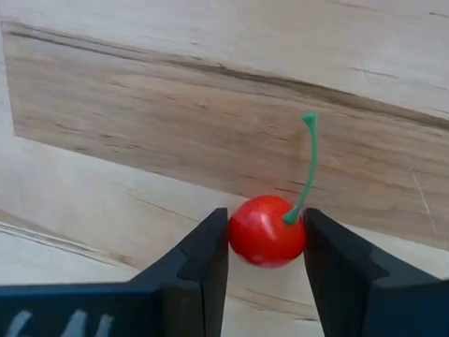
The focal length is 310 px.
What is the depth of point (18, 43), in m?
0.100
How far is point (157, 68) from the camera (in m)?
0.095
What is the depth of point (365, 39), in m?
0.081
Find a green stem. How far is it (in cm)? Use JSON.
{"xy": [311, 118], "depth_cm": 8.9}
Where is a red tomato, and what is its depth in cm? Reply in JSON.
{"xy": [267, 241], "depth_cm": 9.3}
